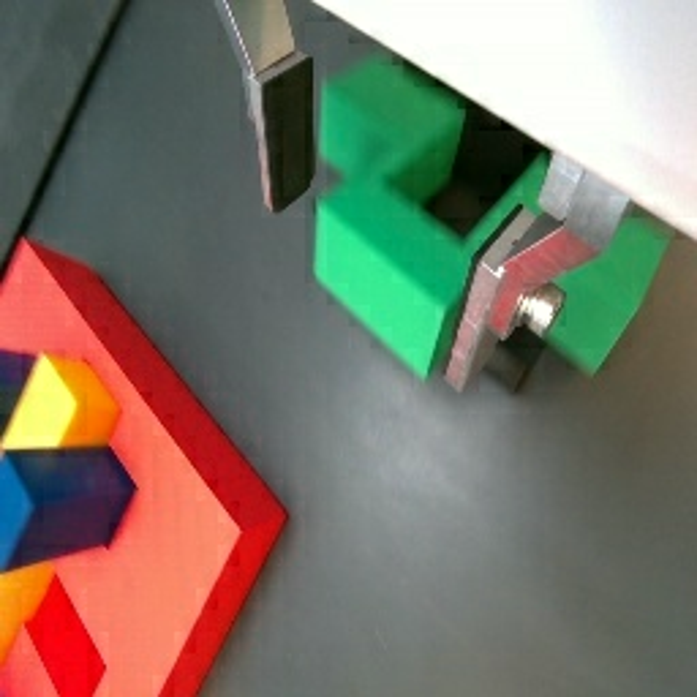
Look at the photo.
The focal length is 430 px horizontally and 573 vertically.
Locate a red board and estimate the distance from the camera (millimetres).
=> (170, 472), 231 millimetres
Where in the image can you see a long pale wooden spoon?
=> long pale wooden spoon not visible
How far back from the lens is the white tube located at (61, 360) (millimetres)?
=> not in this picture
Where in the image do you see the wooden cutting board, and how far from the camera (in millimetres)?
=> not in frame
